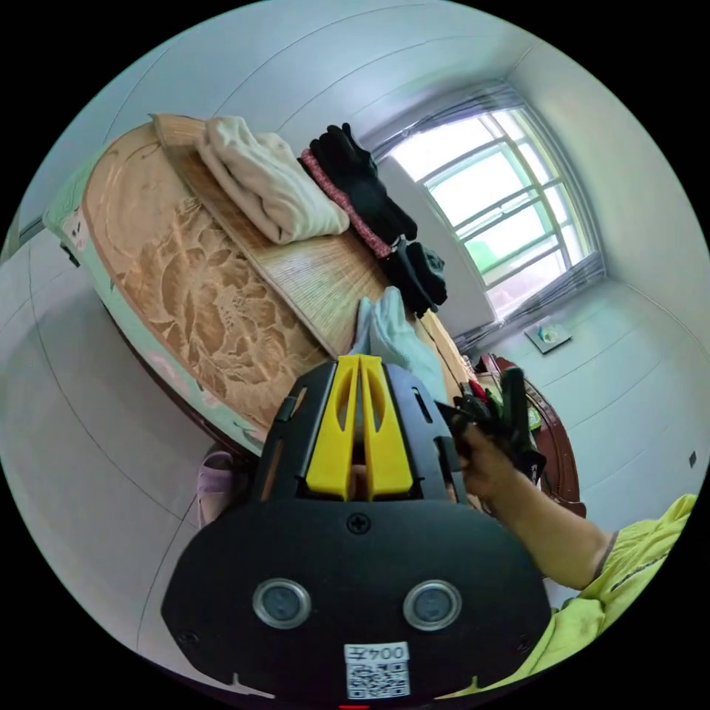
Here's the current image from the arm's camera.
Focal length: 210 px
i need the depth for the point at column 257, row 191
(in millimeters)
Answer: 240mm
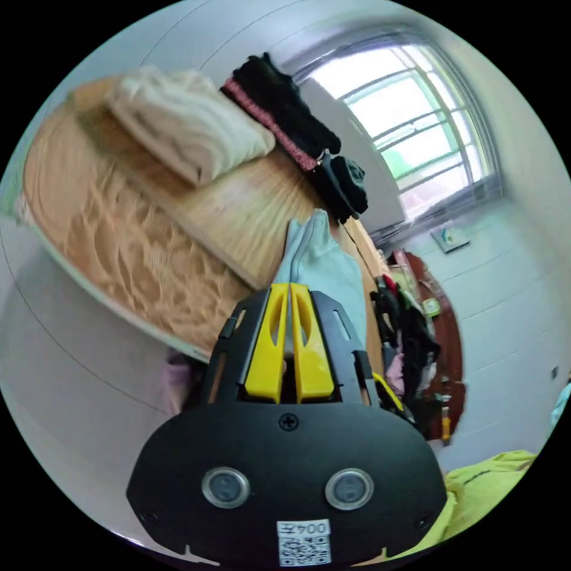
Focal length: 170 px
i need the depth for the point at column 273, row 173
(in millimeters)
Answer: 482mm
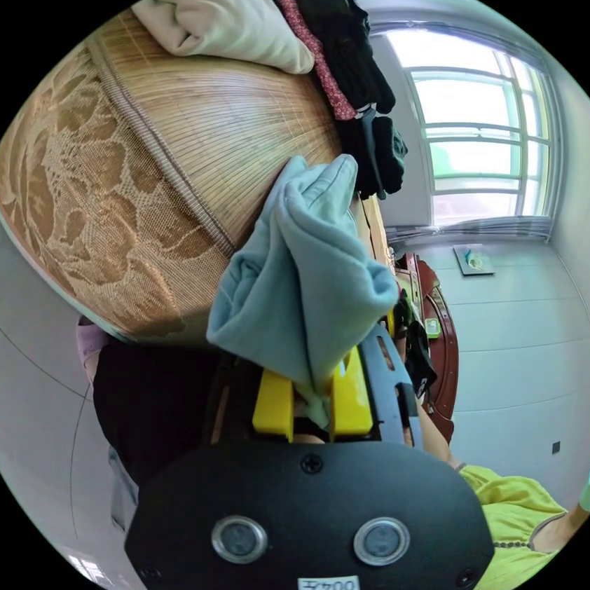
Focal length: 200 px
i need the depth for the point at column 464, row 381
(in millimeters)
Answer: 1340mm
